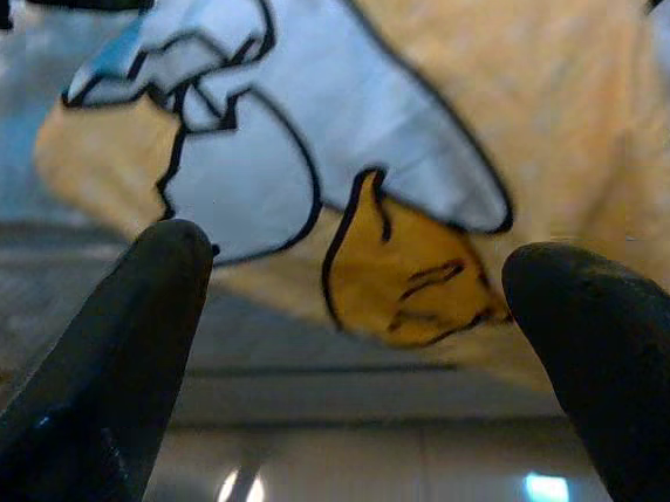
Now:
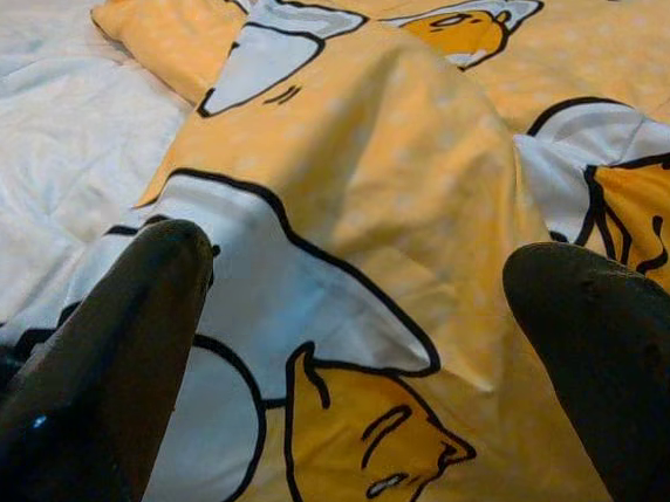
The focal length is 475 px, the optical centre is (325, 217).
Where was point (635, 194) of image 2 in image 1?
out of view
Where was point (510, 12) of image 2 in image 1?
out of view
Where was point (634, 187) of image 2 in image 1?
out of view
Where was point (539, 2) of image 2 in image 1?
out of view
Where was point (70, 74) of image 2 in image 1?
out of view
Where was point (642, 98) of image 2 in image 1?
out of view
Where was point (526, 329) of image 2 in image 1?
on the gripper
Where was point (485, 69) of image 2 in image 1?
out of view
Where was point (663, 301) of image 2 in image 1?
on the gripper
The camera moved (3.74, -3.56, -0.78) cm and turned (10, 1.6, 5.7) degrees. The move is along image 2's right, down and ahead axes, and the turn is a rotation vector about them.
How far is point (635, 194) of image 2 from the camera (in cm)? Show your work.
In image 1: out of view, so can't triangulate
Estimated depth ≈ 28.9 cm
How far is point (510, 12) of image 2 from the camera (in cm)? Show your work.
In image 1: out of view, so can't triangulate
Estimated depth ≈ 46.0 cm
